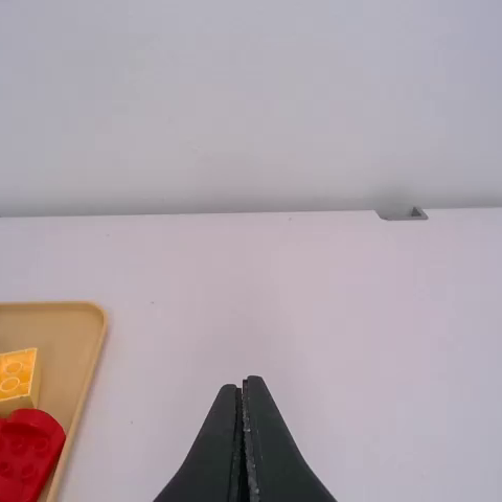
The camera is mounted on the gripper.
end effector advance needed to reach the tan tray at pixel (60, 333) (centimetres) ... 22.8
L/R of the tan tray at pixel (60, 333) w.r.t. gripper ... left
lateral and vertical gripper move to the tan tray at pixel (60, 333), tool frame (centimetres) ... left: 16.1, then down: 15.2
